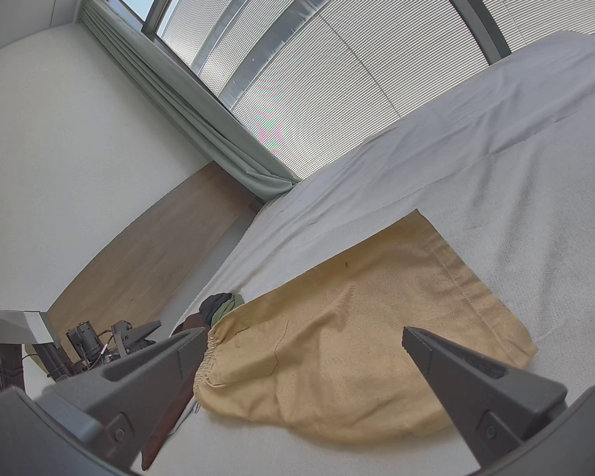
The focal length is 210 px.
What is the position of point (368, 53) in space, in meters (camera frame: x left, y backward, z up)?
(-0.337, -0.766, 0.885)

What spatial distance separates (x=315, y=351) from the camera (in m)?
0.26

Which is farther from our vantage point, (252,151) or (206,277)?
(252,151)

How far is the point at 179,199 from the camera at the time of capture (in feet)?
3.60

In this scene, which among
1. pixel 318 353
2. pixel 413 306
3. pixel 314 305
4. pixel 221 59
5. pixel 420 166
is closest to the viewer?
pixel 413 306

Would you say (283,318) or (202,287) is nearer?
(283,318)

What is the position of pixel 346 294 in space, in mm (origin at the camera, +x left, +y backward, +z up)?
(-71, -301, -84)

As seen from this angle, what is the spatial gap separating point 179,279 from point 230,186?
27.10 inches

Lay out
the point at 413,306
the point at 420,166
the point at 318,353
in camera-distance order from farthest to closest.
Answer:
the point at 420,166
the point at 318,353
the point at 413,306

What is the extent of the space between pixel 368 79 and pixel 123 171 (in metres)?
1.39

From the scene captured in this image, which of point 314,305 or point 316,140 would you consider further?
point 316,140

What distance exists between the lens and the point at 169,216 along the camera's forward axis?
1.03m

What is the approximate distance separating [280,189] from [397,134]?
0.76 meters

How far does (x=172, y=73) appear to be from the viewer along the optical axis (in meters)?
0.94

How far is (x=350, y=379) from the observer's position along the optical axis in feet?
0.63

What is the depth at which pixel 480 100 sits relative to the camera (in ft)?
1.32

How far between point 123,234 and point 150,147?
0.58 m

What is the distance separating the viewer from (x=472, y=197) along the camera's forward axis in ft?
0.82

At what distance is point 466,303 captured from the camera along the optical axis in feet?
0.54

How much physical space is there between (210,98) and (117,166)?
2.165ft

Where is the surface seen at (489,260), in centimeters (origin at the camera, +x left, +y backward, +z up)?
(-21.0, -18.1, -2.8)

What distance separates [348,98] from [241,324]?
3.643 feet

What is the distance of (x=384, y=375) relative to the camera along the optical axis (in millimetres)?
172
